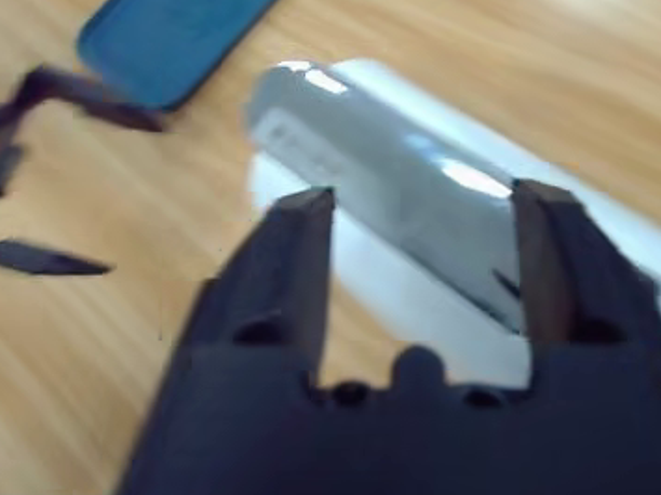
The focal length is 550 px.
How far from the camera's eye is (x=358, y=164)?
229mm

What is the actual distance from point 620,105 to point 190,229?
1.260 ft

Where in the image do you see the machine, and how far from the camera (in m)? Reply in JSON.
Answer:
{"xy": [419, 220], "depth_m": 0.214}

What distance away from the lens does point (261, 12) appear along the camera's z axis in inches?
21.84

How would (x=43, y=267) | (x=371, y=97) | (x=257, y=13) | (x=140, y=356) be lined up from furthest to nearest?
(x=257, y=13) > (x=140, y=356) > (x=43, y=267) > (x=371, y=97)

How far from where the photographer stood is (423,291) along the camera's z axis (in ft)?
0.716

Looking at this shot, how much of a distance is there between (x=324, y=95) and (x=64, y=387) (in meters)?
0.397

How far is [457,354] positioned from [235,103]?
39.5 cm

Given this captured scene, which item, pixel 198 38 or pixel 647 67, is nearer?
pixel 647 67

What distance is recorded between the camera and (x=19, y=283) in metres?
0.563

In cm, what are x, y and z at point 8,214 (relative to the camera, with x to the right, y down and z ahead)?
(-31.2, -3.3, 59.3)

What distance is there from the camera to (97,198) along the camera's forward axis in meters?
0.562

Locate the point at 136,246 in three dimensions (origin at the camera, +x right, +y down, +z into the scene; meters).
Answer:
(-0.172, -0.002, 0.533)

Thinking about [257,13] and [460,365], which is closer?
[460,365]

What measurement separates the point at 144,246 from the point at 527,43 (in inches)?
15.22

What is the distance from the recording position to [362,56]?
19.98 inches

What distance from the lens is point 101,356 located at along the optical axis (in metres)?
0.513

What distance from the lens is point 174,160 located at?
1.789 ft
